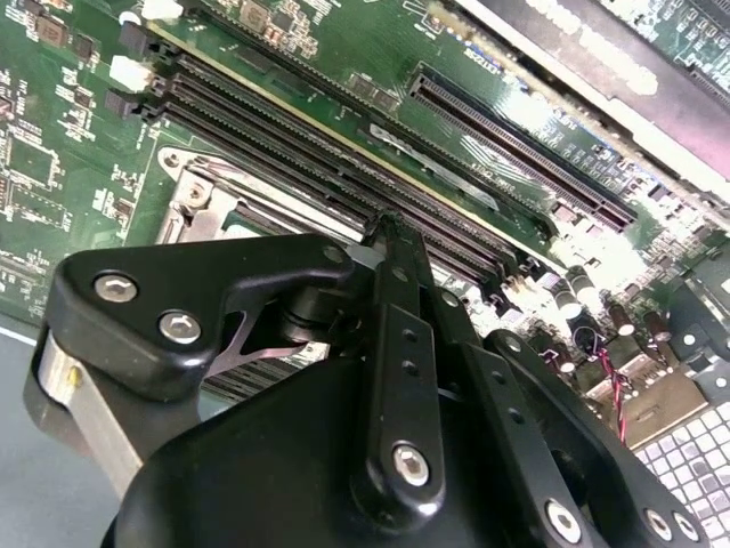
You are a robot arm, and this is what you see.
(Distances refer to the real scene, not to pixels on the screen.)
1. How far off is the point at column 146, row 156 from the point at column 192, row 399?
4.7 inches
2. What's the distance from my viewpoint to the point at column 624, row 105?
3.0 inches
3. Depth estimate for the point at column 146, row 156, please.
6.4 inches
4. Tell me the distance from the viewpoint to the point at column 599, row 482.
3.5 inches
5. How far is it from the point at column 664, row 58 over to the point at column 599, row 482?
3.1 inches
